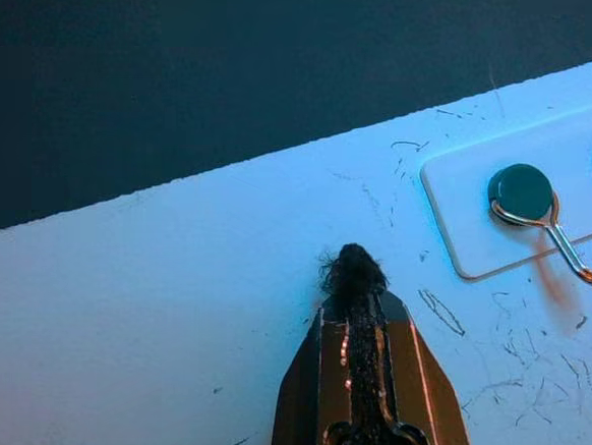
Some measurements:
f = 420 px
(1) Tell me the distance between the camera and the spot at x=179, y=382. (in mm) Reply in plain English.
Solution: The distance from the camera to the spot at x=179, y=382 comes out to 116 mm.
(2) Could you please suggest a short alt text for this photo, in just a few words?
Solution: Gripper above a scuffed pale surface
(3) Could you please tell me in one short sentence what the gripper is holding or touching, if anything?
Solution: The gripper appears to have a dark, fuzzy tuft at its tip.
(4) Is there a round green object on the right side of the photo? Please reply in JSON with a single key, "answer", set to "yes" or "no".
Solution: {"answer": "yes"}
